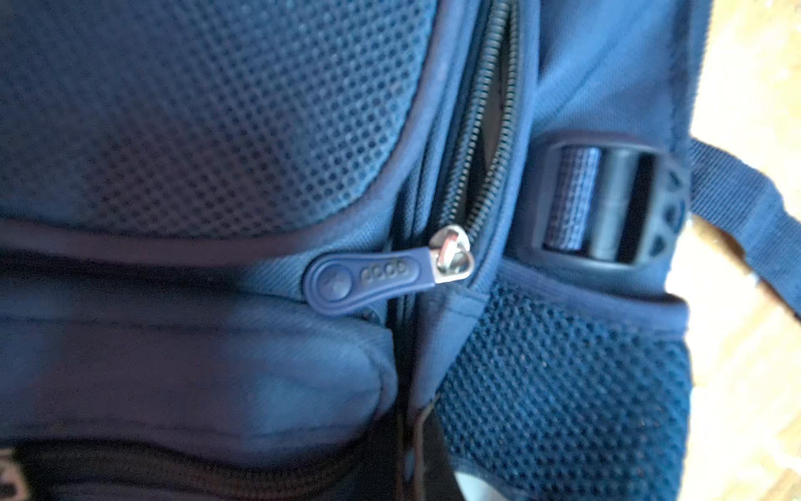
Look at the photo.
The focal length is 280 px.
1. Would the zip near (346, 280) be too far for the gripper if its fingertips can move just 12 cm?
No.
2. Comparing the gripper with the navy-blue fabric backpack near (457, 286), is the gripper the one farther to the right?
No.
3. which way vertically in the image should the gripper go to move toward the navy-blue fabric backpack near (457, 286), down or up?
Up.
